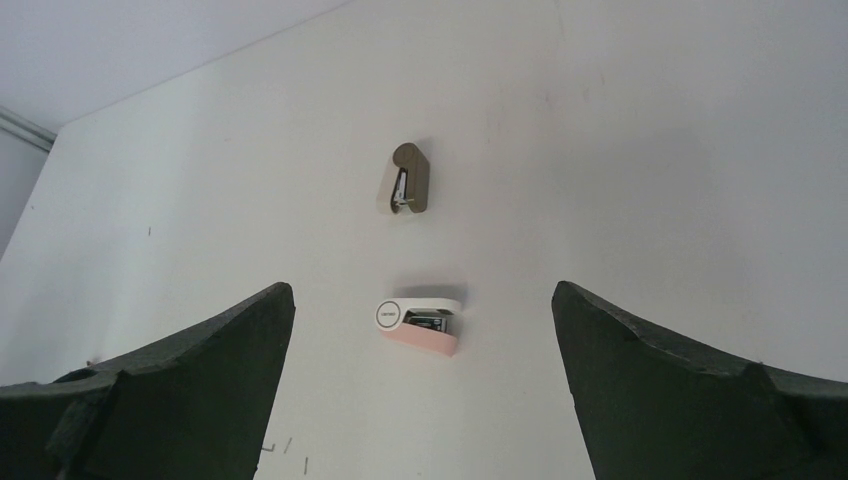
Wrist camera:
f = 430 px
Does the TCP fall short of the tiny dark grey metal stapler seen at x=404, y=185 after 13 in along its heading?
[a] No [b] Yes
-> [a]
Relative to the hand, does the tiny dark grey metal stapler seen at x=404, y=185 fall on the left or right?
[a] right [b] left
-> [b]
